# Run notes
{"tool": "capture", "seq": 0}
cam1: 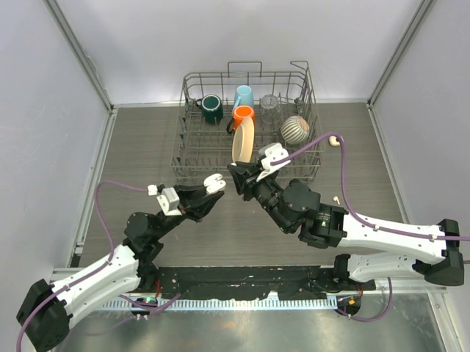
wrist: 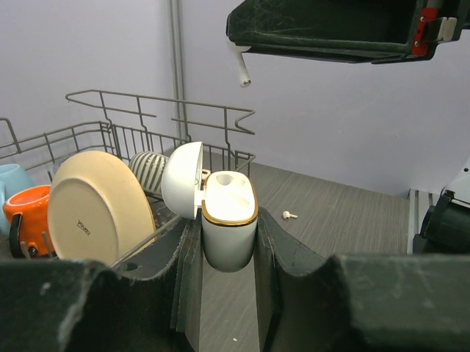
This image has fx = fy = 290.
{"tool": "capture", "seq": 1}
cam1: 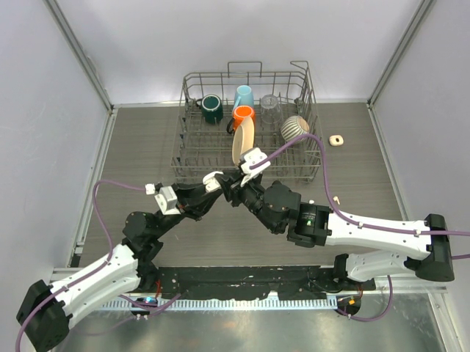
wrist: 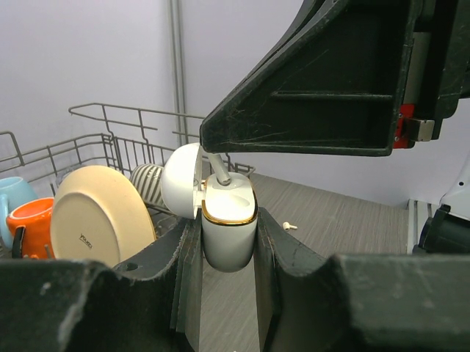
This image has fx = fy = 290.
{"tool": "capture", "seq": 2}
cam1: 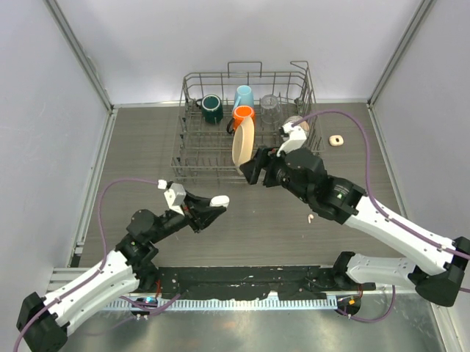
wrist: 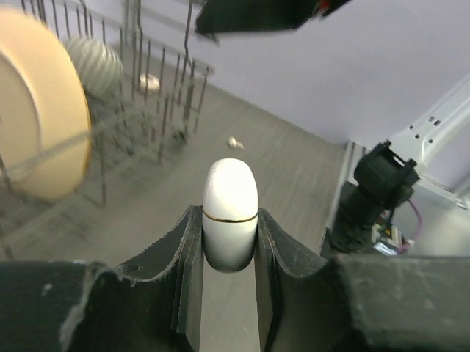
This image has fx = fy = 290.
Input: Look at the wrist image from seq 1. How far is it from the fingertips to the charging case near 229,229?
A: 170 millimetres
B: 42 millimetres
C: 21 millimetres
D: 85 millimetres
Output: B
